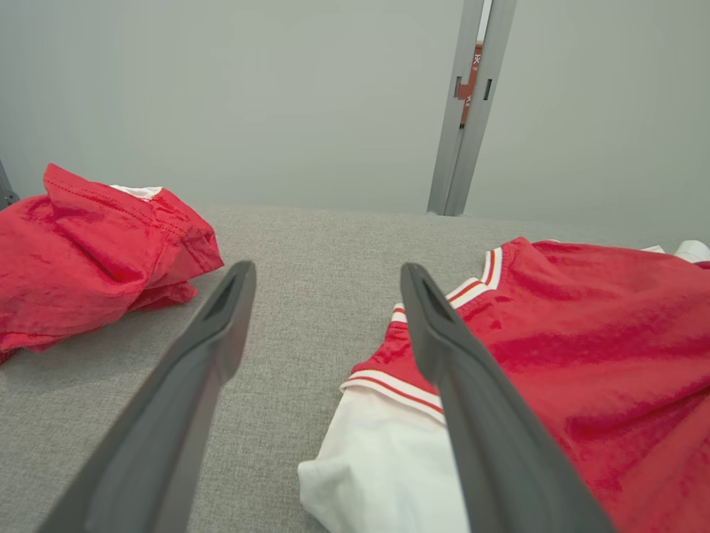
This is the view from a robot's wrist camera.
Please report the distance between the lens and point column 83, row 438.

18.6 centimeters

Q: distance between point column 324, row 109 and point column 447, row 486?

63.6 centimeters

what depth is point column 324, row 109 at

65.8 centimeters

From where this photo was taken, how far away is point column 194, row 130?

67.3 centimeters

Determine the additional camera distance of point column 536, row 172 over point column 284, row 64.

11.3 centimeters

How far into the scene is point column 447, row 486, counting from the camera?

16.3 centimeters

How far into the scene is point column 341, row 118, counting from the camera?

66.8 centimeters

